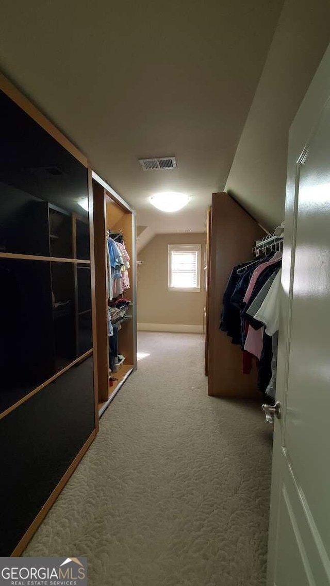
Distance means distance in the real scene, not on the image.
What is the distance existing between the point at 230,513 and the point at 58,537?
3.15 feet

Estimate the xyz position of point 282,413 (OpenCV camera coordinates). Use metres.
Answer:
(0.43, 0.44, 0.84)

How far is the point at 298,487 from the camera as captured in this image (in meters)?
0.66

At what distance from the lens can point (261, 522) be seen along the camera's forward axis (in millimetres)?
1298

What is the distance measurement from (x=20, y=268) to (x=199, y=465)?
1779 millimetres

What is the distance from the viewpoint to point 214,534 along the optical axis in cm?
125

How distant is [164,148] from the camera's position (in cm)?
170

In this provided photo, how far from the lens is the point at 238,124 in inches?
56.2

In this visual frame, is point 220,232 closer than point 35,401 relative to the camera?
No

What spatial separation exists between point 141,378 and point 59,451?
1.69m

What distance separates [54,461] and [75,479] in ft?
1.00

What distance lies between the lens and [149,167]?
77.8 inches

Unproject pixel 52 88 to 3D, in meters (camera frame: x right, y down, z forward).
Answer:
(-0.56, -1.02, 1.16)

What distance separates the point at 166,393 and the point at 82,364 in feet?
4.38

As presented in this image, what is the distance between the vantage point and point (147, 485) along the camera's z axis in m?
1.54

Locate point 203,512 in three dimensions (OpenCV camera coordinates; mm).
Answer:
(227, 1296, 1366)

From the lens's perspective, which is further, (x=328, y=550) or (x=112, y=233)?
(x=112, y=233)

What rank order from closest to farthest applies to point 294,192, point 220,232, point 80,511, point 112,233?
point 294,192
point 80,511
point 220,232
point 112,233

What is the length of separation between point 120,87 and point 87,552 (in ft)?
7.68

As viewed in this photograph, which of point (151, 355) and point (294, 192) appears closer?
point (294, 192)

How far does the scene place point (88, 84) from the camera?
1131 mm

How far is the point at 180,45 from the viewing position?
942 millimetres

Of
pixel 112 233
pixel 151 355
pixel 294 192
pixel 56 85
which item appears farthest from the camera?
pixel 151 355
